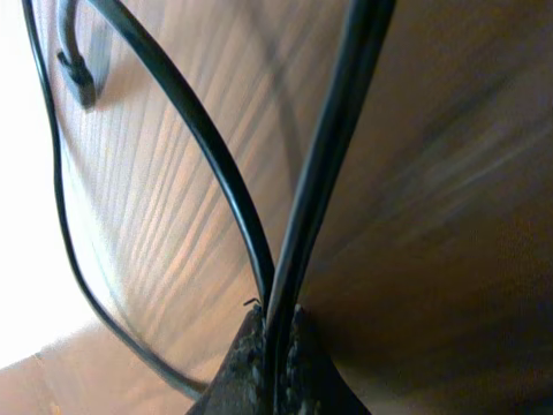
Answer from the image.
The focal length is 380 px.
[request] How much depth separates the surface at 35,68 from the surface at 78,351? Give it in cm. Digits only.
[reply] 18.0
[request] How much depth separates the surface at 376,217 from the surface at 168,200? Give it in cm. Digits only.
[reply] 6.6
[request] How much depth separates the surface at 286,213 from the surface at 135,187? Give it in cm. Digits only.
[reply] 6.9
